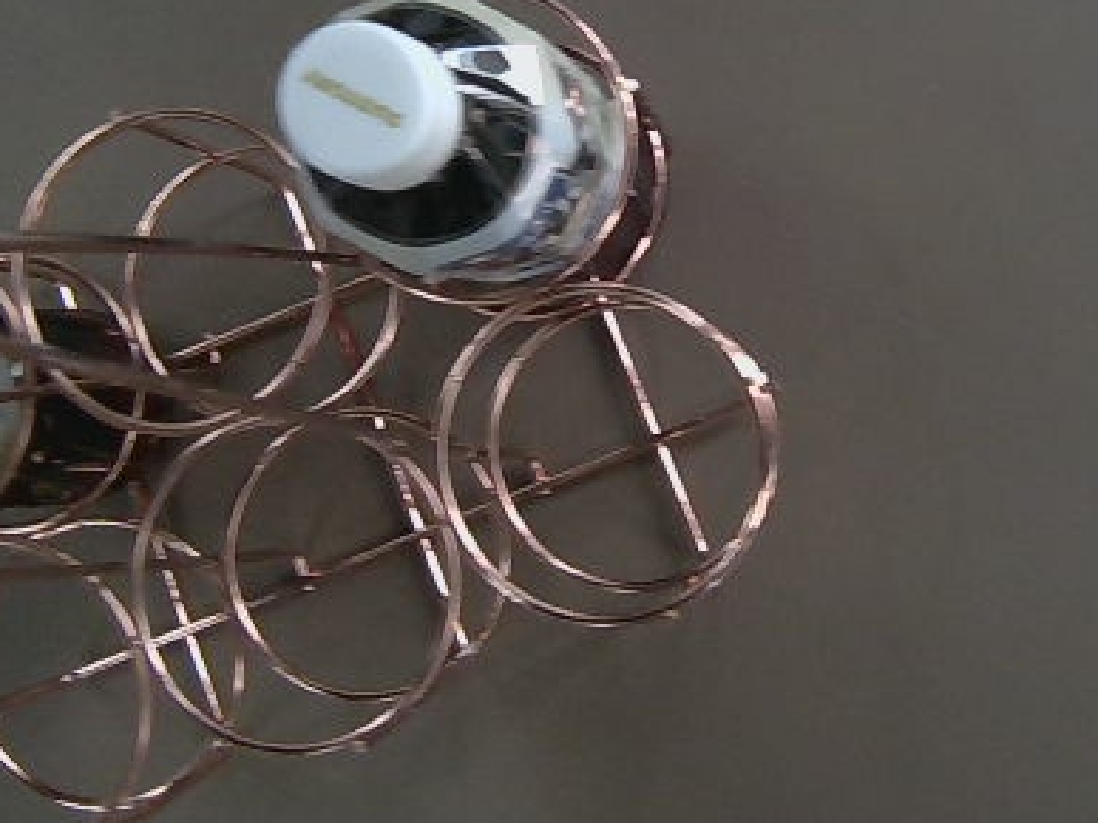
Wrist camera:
- What's the grasp width for the bottle located at (x=455, y=146)? Answer in metres. Just the number.
= 0.058
